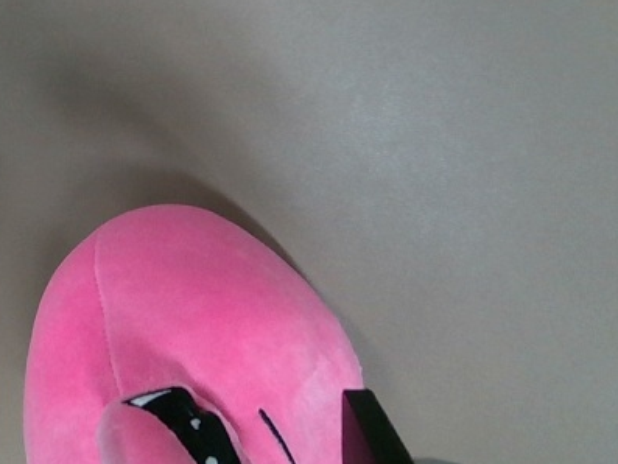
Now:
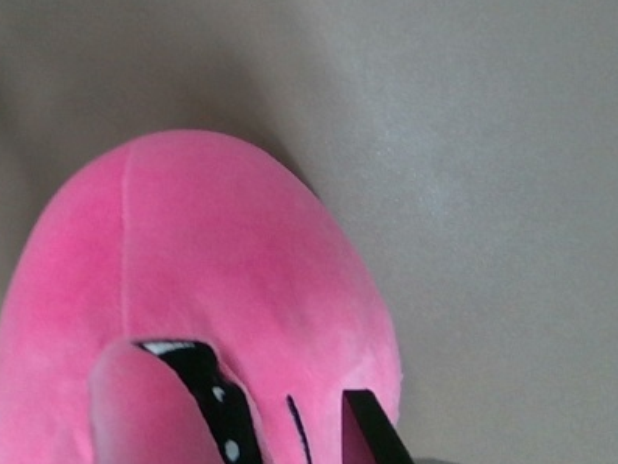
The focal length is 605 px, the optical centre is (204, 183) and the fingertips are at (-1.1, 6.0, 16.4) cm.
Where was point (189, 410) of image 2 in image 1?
[170, 442]
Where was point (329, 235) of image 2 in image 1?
[270, 273]
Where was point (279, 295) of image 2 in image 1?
[235, 333]
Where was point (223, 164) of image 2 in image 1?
[172, 236]
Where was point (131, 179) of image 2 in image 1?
[101, 267]
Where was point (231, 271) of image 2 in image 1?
[192, 324]
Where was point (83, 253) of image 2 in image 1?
[75, 335]
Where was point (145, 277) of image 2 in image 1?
[127, 345]
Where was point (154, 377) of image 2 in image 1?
[141, 424]
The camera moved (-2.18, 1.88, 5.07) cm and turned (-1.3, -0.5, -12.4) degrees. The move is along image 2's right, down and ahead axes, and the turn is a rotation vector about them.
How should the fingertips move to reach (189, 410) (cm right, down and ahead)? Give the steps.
Match in image 1: (170, 442)
Lens distortion: small
With the camera's turn undone = (170, 442) rotated by (1.3, 0.5, 12.4) degrees = (123, 413)
Shift in x = 123 − 189 = -66 px
Pixels from centre = 123 − 204 = -81 px
Depth = (focal length × move right − pixels from centre × move ahead) / shift = (605 × (-2.18) − (-81) × 5.07) / (-66) = (-1318.9 − (-410.67)) / (-66) = -908.23 / (-66) = 13.8 cm
Right of the camera = (x − centre x) × depth / focal length = (189 − 204) × 13.8 / 605 = -0.3 cm
Down from the camera = (y − centre y) × depth / focal length = (410 − 183) × 13.8 / 605 = 5.2 cm
Offset = (right, down, depth) − fingertips = (-0.3, 5.2, 13.8) − (-1.1, 6.0, 16.4) = (0.8, -0.8, -2.6) cm
Between the fingers? maybe
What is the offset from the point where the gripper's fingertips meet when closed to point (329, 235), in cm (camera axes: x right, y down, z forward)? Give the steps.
Match in image 1: (270, 273)
Lens distortion: small
With the camera's turn undone = (270, 273) rotated by (1.3, 0.5, 12.4) degrees = (256, 272)
Shift in x = 256 − 329 = -73 px
Pixels from centre = 256 − 204 = 52 px
Depth = (focal length × move right − pixels from centre × move ahead) / shift = (605 × (-2.18) − 52 × 5.07) / (-73) = (-1318.9 − 263.64) / (-73) = -1582.54 / (-73) = 21.7 cm
Right of the camera = (x − centre x) × depth / focal length = (329 − 204) × 21.7 / 605 = 4.5 cm
Down from the camera = (y − centre y) × depth / focal length = (235 − 183) × 21.7 / 605 = 1.9 cm
Offset = (right, down, depth) − fingertips = (4.5, 1.9, 21.7) − (-1.1, 6.0, 16.4) = (5.6, -4.1, 5.3) cm
Between the fingers? no
